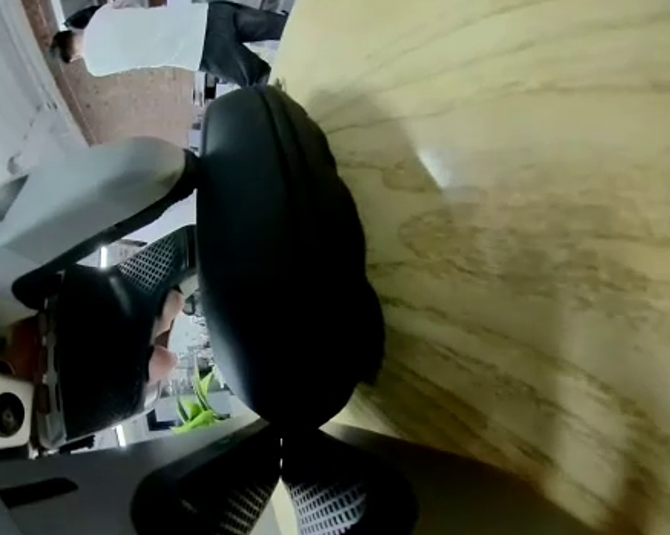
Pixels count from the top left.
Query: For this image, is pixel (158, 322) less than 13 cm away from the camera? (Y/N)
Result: Y
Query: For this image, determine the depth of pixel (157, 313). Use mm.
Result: about 91 mm
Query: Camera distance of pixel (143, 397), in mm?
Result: about 77 mm
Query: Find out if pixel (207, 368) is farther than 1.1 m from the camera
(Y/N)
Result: Y
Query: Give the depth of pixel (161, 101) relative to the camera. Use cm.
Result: about 206.0 cm
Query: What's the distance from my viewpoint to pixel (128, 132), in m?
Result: about 2.228 m
